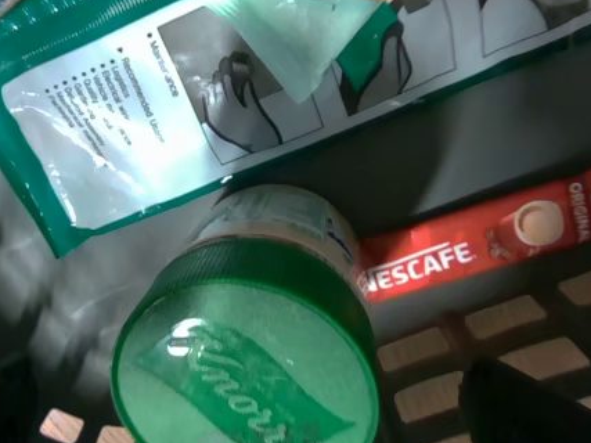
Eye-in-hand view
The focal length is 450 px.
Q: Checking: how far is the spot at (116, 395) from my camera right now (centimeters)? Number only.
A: 10.6
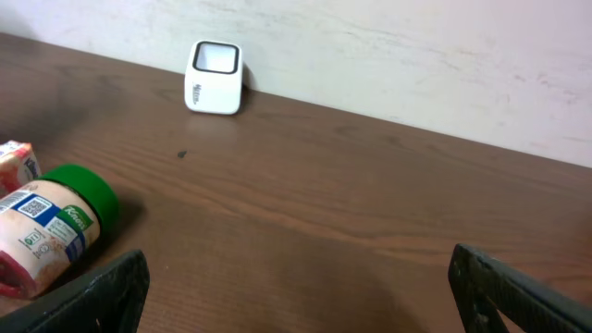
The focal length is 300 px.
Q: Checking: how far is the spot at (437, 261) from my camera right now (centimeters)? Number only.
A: 30.8
